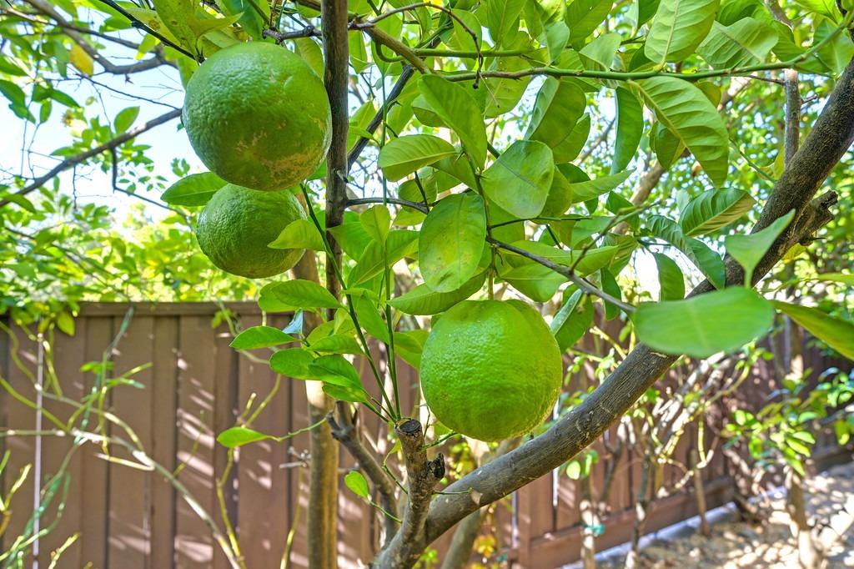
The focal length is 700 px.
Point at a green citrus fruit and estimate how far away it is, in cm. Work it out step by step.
Pixel: (257, 115)
Endpoints: (203, 64), (315, 168)
Size in the image = sqrt((315 - 203)^2 + (168 - 64)^2) = 153 px
Actual size ≈ 9.0 cm
Depth = focal length * actual size / size in the image = 700 * 9.0 / 153 = 41.2 cm
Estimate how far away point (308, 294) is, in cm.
50.2
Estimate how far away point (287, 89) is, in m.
0.41
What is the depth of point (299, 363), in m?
0.54
